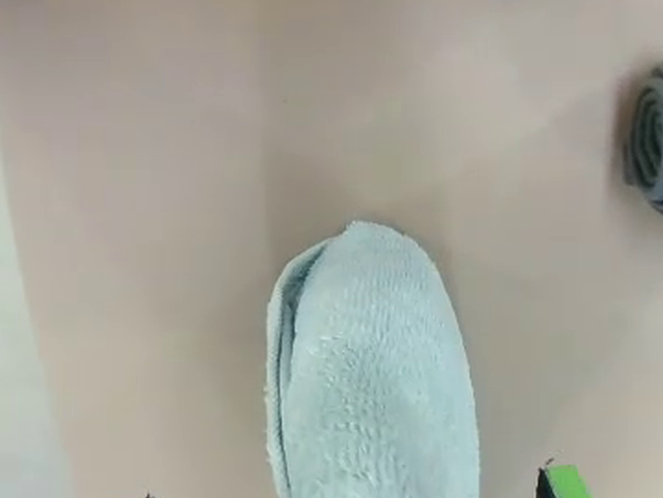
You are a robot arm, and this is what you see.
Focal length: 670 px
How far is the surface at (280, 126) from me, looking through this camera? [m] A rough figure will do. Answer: 0.29 m
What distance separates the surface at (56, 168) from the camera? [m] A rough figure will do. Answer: 0.30 m
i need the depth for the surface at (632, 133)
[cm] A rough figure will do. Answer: 26 cm
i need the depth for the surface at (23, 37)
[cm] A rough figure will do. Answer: 29 cm
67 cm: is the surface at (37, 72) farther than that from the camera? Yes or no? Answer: no
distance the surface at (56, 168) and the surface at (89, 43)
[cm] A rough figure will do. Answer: 6 cm
